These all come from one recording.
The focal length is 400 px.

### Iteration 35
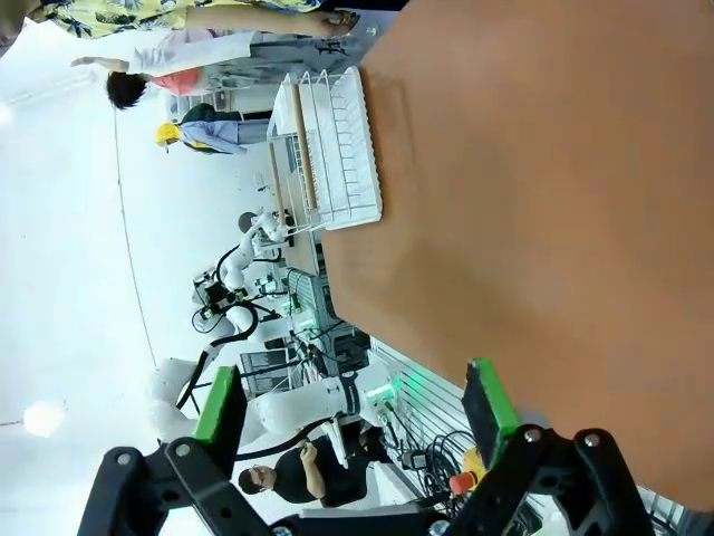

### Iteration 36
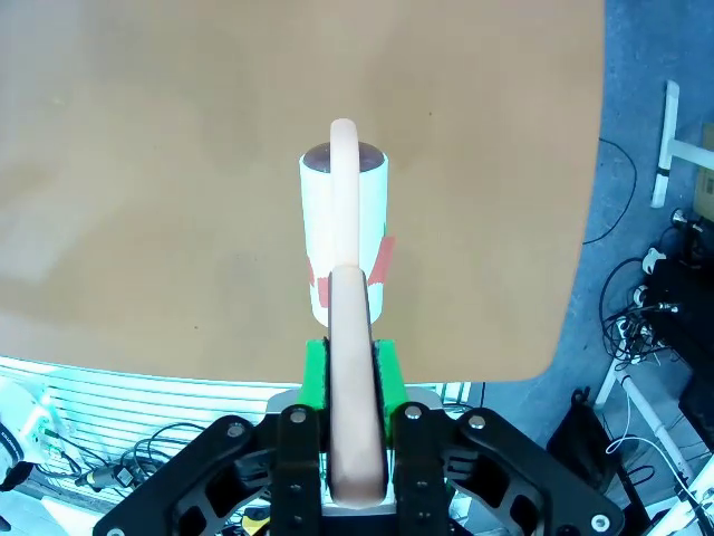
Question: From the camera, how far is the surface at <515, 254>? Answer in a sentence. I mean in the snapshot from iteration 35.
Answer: The surface at <515, 254> lies at roughly 0.425 metres from the camera.

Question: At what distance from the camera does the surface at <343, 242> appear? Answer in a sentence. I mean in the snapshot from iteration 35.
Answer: From the lens, the surface at <343, 242> is about 1.042 metres away.

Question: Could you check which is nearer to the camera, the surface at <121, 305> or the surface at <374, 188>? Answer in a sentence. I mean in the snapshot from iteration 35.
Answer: Looking at the surface at <121, 305> and the surface at <374, 188>, the camera sits closer to the surface at <374, 188>.

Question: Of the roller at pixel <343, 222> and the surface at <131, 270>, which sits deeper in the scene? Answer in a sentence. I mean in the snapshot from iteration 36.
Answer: Given the roller at pixel <343, 222> and the surface at <131, 270>, the farther one from the lens is the surface at <131, 270>.

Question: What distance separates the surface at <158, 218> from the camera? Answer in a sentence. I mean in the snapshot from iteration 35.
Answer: The surface at <158, 218> has a depth from the camera of 4.647 metres.

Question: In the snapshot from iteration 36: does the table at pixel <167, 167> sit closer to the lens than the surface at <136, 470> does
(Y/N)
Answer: Y.

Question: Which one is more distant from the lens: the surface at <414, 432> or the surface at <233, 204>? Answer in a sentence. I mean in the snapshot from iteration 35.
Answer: Ranking the surface at <414, 432> and the surface at <233, 204> by depth, the farther comes out as the surface at <233, 204>.

